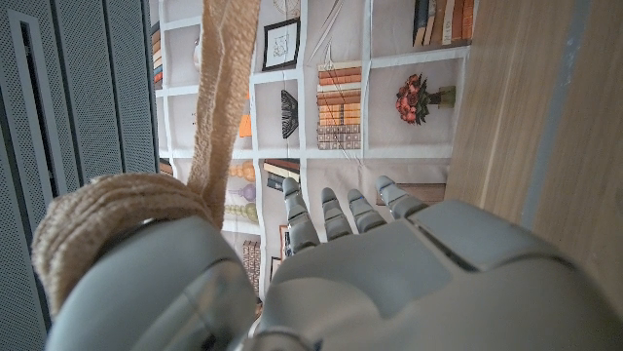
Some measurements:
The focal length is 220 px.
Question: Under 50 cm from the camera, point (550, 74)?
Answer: yes

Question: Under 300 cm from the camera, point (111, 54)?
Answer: yes

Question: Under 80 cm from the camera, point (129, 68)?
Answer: no

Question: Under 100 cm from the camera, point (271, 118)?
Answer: yes

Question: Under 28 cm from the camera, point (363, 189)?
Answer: no

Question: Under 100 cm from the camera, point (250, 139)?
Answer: yes

